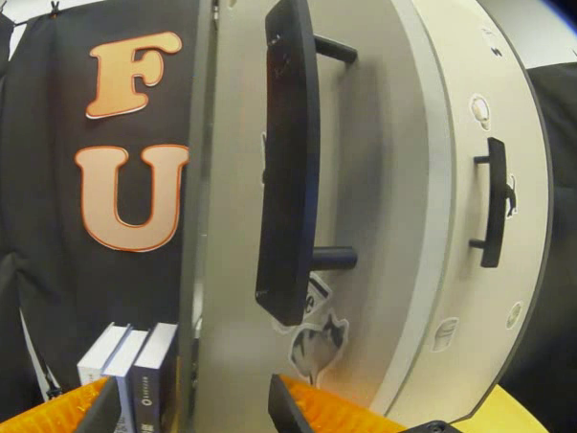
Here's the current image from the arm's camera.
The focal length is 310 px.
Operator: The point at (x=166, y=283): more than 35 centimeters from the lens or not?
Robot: Yes.
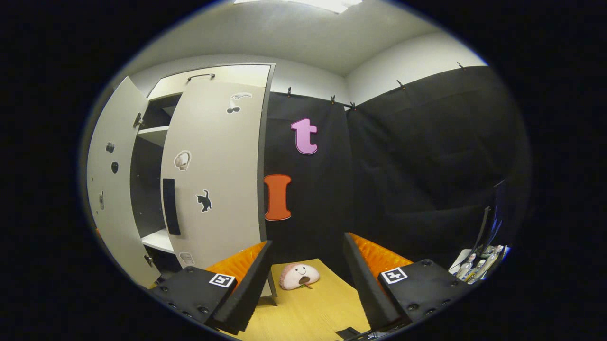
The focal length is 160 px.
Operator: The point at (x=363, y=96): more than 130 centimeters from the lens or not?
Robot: Yes.
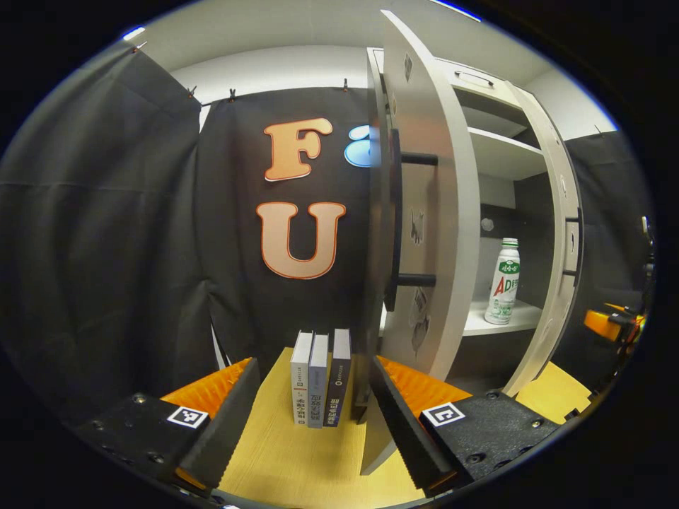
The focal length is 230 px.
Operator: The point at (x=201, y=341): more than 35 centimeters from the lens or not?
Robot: Yes.
